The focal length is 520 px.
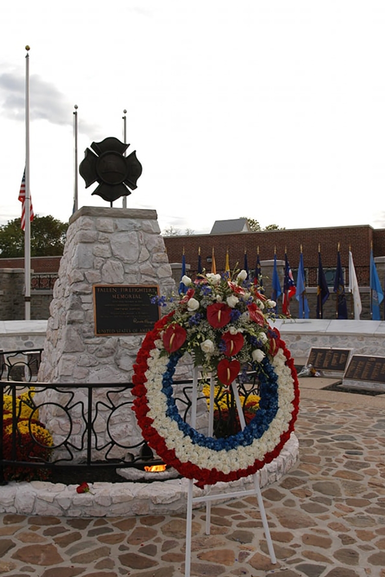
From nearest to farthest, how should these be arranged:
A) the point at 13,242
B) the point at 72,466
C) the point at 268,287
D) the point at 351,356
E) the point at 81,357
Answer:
the point at 72,466 < the point at 81,357 < the point at 351,356 < the point at 268,287 < the point at 13,242

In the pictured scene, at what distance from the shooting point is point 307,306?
1986 cm

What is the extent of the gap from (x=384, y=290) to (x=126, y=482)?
49.1 ft

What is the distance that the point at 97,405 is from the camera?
218 inches

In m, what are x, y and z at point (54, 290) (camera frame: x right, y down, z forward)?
(-1.76, 0.03, 6.63)

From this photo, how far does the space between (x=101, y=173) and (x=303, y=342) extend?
29.8 feet

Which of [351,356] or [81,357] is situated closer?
[81,357]

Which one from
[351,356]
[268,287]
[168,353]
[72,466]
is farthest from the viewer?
[268,287]

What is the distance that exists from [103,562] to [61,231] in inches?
1908

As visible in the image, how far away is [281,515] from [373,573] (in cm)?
101

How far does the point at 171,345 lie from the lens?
142 inches

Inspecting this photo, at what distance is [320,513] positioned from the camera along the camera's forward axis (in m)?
4.57

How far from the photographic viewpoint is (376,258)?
69.5ft

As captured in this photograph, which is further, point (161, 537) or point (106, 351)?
point (106, 351)

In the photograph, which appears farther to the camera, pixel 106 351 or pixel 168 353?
pixel 106 351

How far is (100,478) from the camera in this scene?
511 centimetres

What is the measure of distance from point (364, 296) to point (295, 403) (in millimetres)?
18733

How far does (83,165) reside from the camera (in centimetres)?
616

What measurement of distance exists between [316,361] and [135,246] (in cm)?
726

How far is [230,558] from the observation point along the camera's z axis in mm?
3781

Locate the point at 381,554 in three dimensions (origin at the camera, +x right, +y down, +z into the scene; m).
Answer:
(1.40, 1.98, 3.85)

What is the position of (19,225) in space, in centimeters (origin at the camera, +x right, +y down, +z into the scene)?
(-1750, -643, 5243)

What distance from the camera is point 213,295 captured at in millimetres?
3700
